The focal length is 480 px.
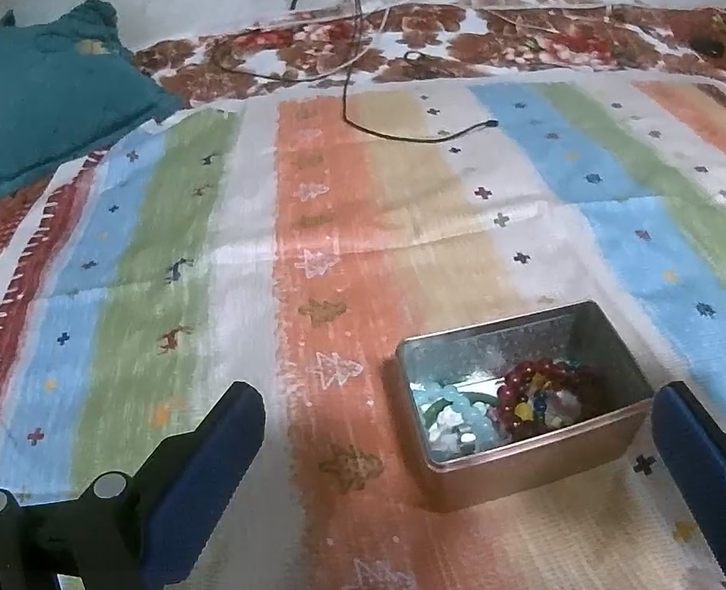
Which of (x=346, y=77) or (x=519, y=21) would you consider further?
(x=519, y=21)

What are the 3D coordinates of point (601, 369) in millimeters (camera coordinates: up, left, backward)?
(-55, -162, -302)

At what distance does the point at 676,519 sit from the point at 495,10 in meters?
1.060

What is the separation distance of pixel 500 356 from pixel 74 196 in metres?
0.612

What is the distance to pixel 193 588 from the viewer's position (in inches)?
9.48

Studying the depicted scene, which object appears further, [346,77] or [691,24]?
[691,24]

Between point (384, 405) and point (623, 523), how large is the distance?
179 mm

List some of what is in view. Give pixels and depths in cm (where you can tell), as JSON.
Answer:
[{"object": "dark red bracelet", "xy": [538, 375]}, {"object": "rectangular metal tin", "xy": [530, 462], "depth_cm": 24.8}, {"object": "black charging cable", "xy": [405, 139]}, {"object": "teal pillow", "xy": [48, 99]}, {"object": "striped cloth", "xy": [371, 224], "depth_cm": 49.1}, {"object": "floral sheet", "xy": [528, 34], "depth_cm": 88.1}]

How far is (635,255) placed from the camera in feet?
1.364

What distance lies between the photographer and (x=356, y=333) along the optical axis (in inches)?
15.19

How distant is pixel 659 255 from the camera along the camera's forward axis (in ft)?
1.355

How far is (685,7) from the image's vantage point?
0.946 metres

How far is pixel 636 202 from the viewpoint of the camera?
470 mm

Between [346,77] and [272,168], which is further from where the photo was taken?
[346,77]

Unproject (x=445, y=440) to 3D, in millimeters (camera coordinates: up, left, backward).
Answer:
(-98, -52, -309)

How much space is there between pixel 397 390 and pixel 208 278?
21.7 cm

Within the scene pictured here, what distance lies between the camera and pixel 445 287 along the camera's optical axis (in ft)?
1.374

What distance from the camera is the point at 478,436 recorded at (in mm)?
309
